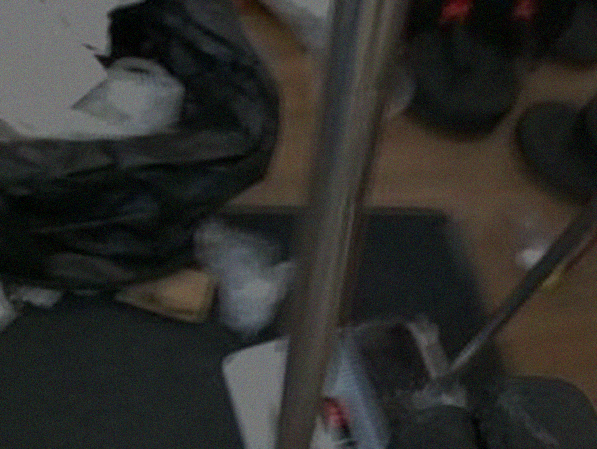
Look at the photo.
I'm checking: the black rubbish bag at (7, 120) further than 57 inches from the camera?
no
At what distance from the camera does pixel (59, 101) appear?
35.5 inches
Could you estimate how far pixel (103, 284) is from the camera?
36.6 inches
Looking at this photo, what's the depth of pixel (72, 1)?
36.8 inches
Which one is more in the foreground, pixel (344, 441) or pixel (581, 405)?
pixel (581, 405)
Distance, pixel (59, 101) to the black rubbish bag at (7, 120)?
2.1 inches
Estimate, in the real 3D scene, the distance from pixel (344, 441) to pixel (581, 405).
32.3 inches
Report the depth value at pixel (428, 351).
36.4 inches
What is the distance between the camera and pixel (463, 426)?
3.6 inches
